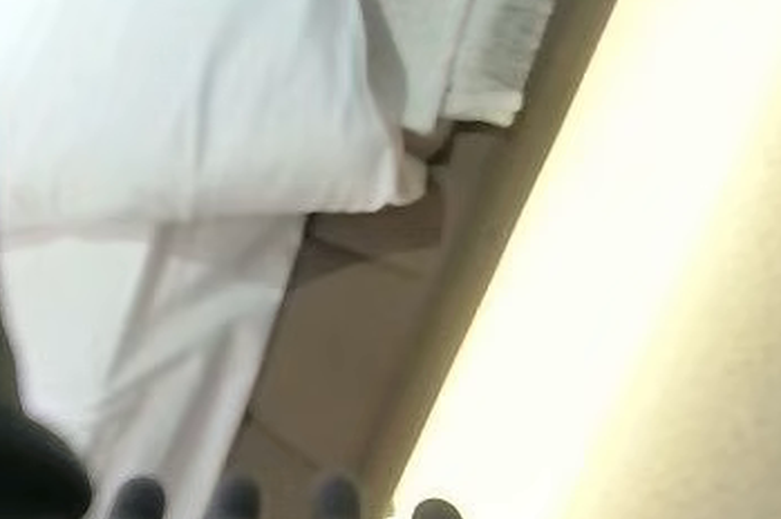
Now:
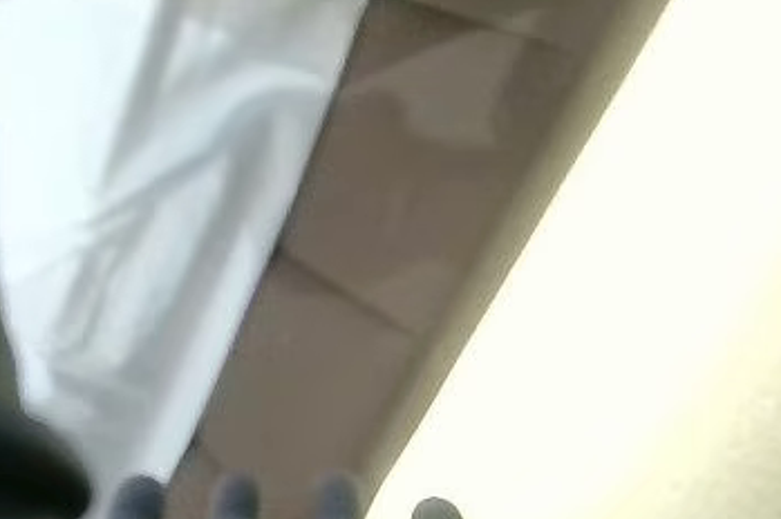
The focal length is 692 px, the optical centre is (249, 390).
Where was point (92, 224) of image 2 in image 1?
[101, 407]
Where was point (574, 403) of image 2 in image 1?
out of view
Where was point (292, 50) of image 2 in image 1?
[246, 278]
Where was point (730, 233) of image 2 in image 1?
[600, 396]
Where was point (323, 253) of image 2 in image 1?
[278, 420]
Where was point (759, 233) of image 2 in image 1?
[621, 396]
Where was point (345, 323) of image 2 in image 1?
[297, 473]
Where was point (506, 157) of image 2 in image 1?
[399, 350]
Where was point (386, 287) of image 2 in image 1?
[323, 445]
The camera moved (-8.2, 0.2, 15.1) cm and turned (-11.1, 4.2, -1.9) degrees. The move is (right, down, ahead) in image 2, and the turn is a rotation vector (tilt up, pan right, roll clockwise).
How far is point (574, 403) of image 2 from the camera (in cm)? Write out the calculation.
Match in image 1: out of view, so can't triangulate
Depth by eye: about 62.6 cm
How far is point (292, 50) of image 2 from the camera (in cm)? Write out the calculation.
Match in image 1: (246, 278)
Lens distortion: small
Without the rotation = (246, 278) rotated by (11.1, -4.2, 1.9) degrees = (200, 133)
Shift in x = 200 - 292 = -92 px
Pixels from centre = 200 - 249 = -49 px
Depth = (focal length * move right - pixels from centre * move ahead) / shift = (692 * (-8.2) - (-49) * 15.1) / (-92) = (-5674.4 - (-739.9)) / (-92) = -4934.5 / (-92) = 53.6 cm
